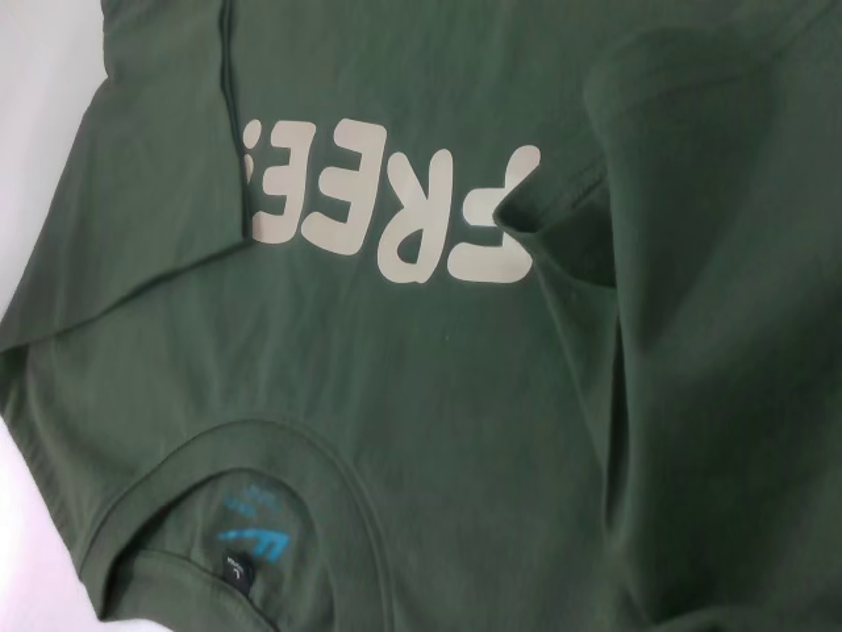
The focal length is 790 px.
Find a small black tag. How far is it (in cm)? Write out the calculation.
Location: (238, 572)
Endpoints: (237, 588), (239, 553)
Size in pixels = sqrt((239 - 237)^2 + (588 - 553)^2) = 35 px
Real size: about 1.3 cm
Depth = focal length * real size / size in pixels = 790 * 1.3 / 35 = 29.3 cm
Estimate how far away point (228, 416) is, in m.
0.343
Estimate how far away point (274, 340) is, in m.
0.338
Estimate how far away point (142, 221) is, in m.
0.420
